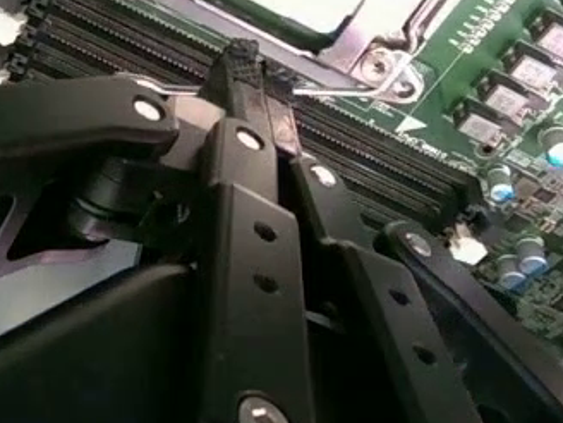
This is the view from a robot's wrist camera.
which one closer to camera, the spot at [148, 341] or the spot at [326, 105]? the spot at [148, 341]
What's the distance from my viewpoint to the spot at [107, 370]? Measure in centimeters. 7.0 centimetres
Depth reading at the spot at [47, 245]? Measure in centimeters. 10.1 centimetres
